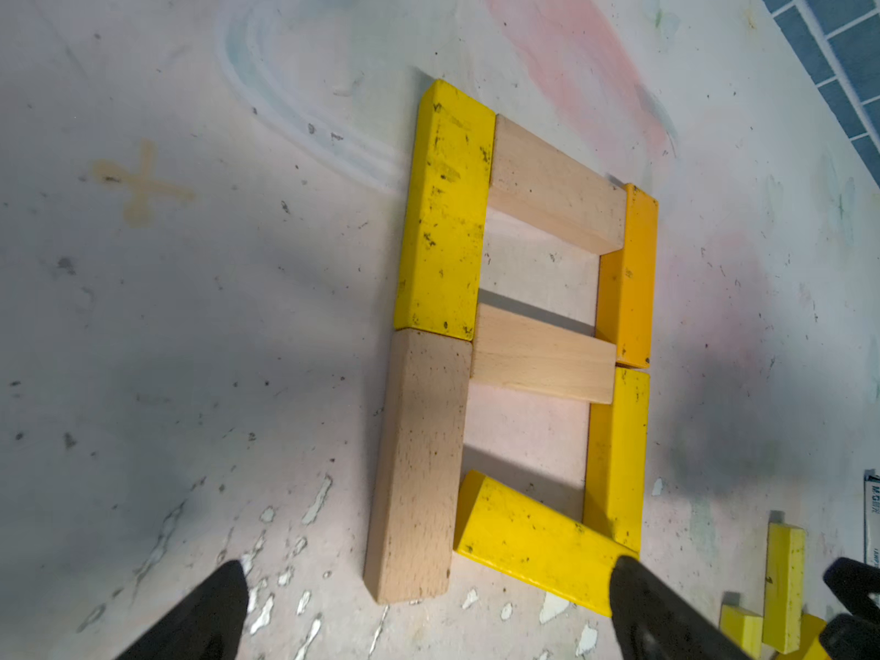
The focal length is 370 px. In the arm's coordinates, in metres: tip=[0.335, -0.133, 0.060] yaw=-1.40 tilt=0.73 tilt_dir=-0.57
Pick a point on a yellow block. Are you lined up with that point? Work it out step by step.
Yellow block: at (438, 285)
Spot straight below the gripper: (365, 510)
Offset right in the picture ≈ 0.024 m
Offset up in the picture ≈ 0.076 m
Picture right, in the arm's axes = (cos(yaw), sin(yaw)) = (cos(-1.40), sin(-1.40)) = (0.170, -0.985)
Picture up, in the arm's axes = (-sin(yaw), cos(yaw)) = (0.985, 0.170)
Move = offset right × picture right + offset up × picture up = 0.024 × (0.170, -0.985) + 0.076 × (0.985, 0.170) = (0.079, -0.011) m
New position = tip + move = (0.335, -0.133) + (0.079, -0.011) = (0.414, -0.144) m
Distance to move = √(0.079² + (-0.011)²) = 0.080 m
Lined up (within 0.02 m)? 0.080 ≥ 0.02, so no
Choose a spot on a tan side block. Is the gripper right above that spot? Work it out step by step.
Tan side block: at (427, 390)
Spot straight below the gripper: (365, 510)
Offset right in the picture ≈ 0.019 m
Offset up in the picture ≈ 0.039 m
Picture right, in the arm's axes = (cos(yaw), sin(yaw)) = (cos(-1.40), sin(-1.40)) = (0.170, -0.985)
Picture up, in the arm's axes = (-sin(yaw), cos(yaw)) = (0.985, 0.170)
Move = offset right × picture right + offset up × picture up = 0.019 × (0.170, -0.985) + 0.039 × (0.985, 0.170) = (0.042, -0.012) m
New position = tip + move = (0.335, -0.133) + (0.042, -0.012) = (0.377, -0.145) m
Distance to move = √(0.042² + (-0.012)²) = 0.044 m
Lined up (within 0.02 m)? 0.044 ≥ 0.02, so no
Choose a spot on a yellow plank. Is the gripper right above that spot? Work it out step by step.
Yellow plank: at (614, 491)
Spot straight below the gripper: (365, 510)
Offset right in the picture ≈ 0.128 m
Offset up in the picture ≈ -0.011 m, ignoring height (the point only appears above the landing spot because of the viewpoint)
Picture right, in the arm's axes = (cos(yaw), sin(yaw)) = (cos(-1.40), sin(-1.40)) = (0.170, -0.985)
Picture up, in the arm's axes = (-sin(yaw), cos(yaw)) = (0.985, 0.170)
Move = offset right × picture right + offset up × picture up = 0.128 × (0.170, -0.985) + (-0.011) × (0.985, 0.170) = (0.011, -0.128) m
New position = tip + move = (0.335, -0.133) + (0.011, -0.128) = (0.346, -0.261) m
Distance to move = √(0.011² + (-0.128)²) = 0.128 m
Lined up (within 0.02 m)? 0.128 ≥ 0.02, so no
